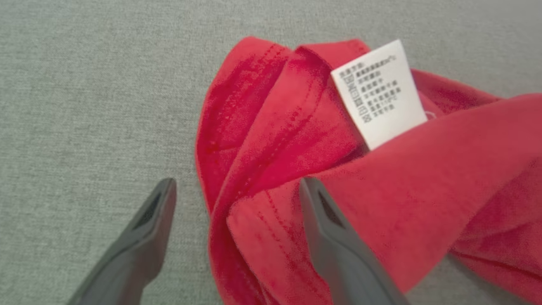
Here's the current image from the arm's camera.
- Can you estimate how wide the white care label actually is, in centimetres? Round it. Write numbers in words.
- Three centimetres
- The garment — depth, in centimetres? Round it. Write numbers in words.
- Ten centimetres
